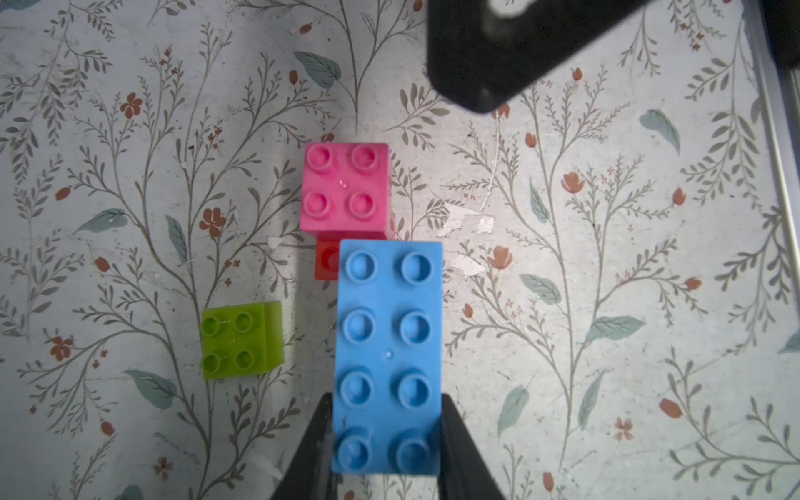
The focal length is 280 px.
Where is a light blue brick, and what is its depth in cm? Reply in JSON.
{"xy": [387, 393], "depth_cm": 7.9}
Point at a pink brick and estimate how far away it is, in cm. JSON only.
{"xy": [346, 209], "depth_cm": 10.1}
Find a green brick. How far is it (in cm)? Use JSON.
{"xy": [240, 330], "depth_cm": 13.2}
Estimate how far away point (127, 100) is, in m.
0.17
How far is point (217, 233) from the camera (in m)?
0.16
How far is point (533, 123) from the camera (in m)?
0.16
